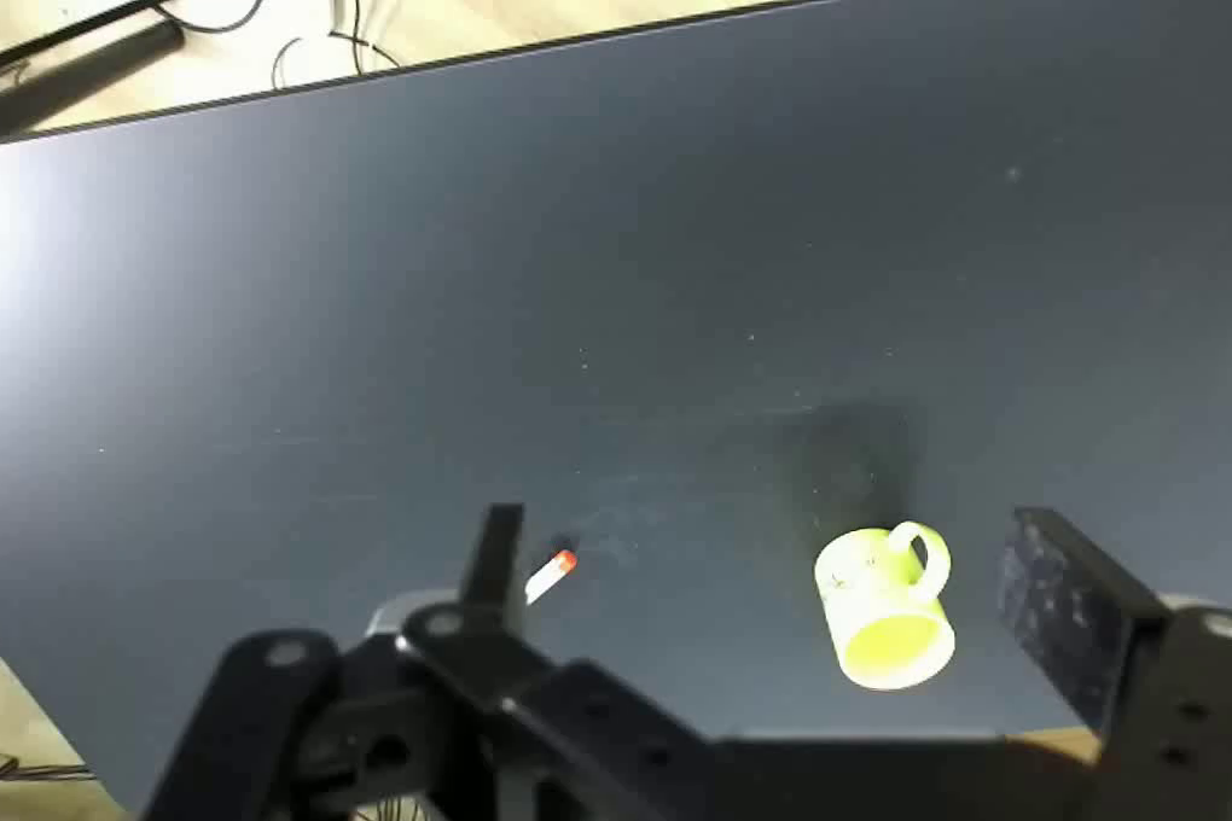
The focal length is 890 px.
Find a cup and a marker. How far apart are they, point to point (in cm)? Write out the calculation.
Cup: pixel (891, 632), depth ~ 69.8 cm
Marker: pixel (564, 559), depth ~ 72.9 cm
Difference in the image plane ~ 26.4 cm
Depth difference = 72.9 - 69.8 = 3.1 cm
Straight-line distance = sqrt(difference in the image plane**2 + depth difference**2) = sqrt(26.4**2 + 3.1**2) = 26.6 cm
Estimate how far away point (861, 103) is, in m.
0.538
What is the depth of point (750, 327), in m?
0.624
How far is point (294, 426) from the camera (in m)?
0.671
